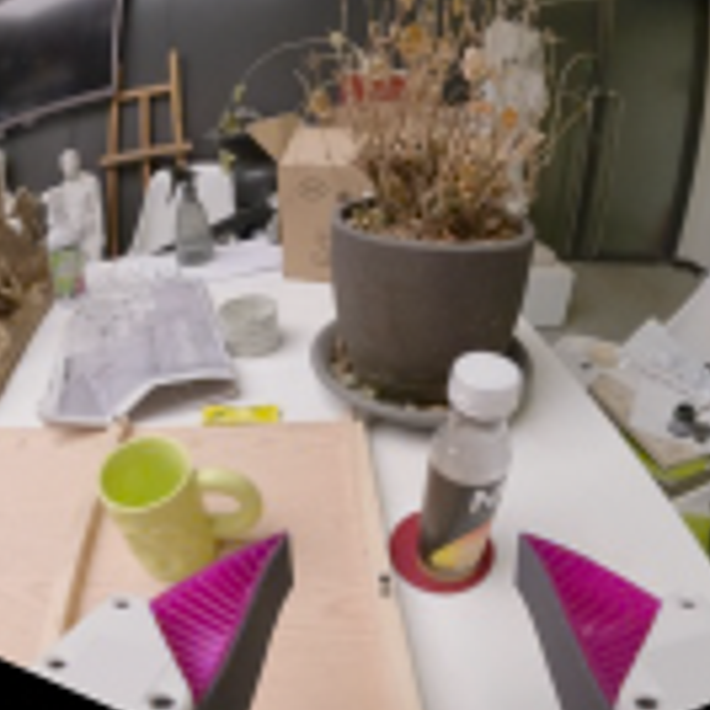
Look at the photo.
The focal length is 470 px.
Prompt: Given the cluttered white table @ x=611, y=493 and the point at x=648, y=584, return the one farther from the camera. Tell me briefly.
Response: The cluttered white table @ x=611, y=493, by depth.

Prompt: Given the point at x=221, y=56 and the point at x=424, y=376, return the one farther from the camera. Tell me briefly.
Response: The point at x=221, y=56, by depth.

Prompt: Given the point at x=659, y=205 and the point at x=333, y=18, return the one farther from the camera. Tell me briefly.
Response: The point at x=659, y=205, by depth.

Prompt: Given the point at x=274, y=424 and the point at x=162, y=194, return the one farther from the camera. Tell me briefly.
Response: The point at x=162, y=194, by depth.

Prompt: what is distance between the point at x=648, y=584 and the cluttered white table @ x=611, y=493
Tell me briefly.
Response: They're about 0.116 m apart.

